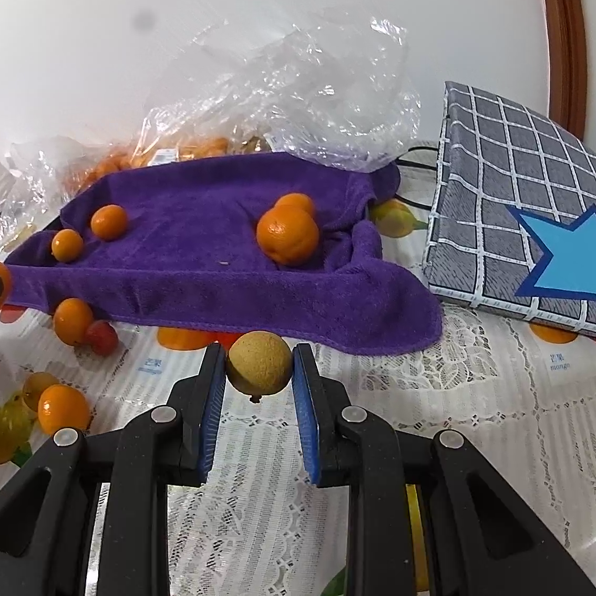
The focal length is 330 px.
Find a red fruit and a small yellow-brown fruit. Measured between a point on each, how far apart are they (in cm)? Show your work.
Red fruit: pixel (102, 337), depth ≈ 19.2 cm
Small yellow-brown fruit: pixel (259, 367), depth ≈ 11.1 cm
Difference in the image plane ≈ 10.3 cm
Depth difference = 19.2 − 11.1 = 8.1 cm
Total distance = √(difference in the image plane² + depth difference²) = √(10.3² + 8.1²) = 13.1 cm
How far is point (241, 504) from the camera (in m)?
0.11
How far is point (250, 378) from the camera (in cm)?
11.1
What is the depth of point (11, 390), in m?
0.18
